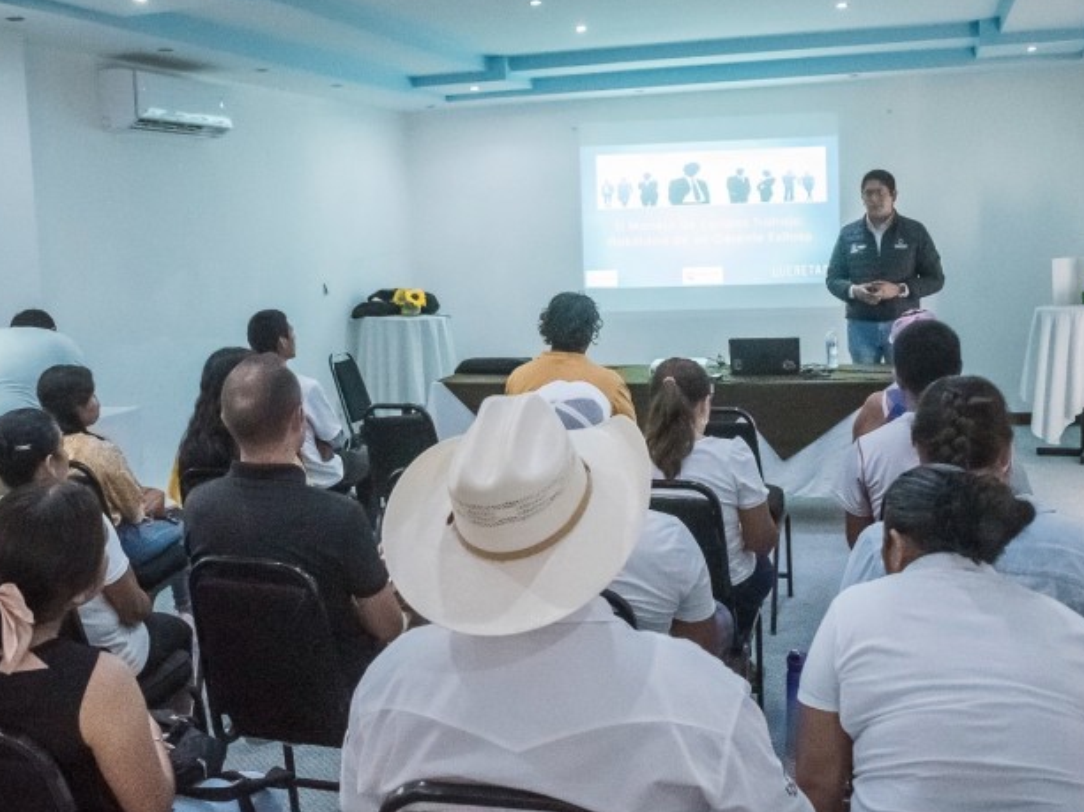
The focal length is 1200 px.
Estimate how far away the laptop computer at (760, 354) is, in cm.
616.0
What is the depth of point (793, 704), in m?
2.340
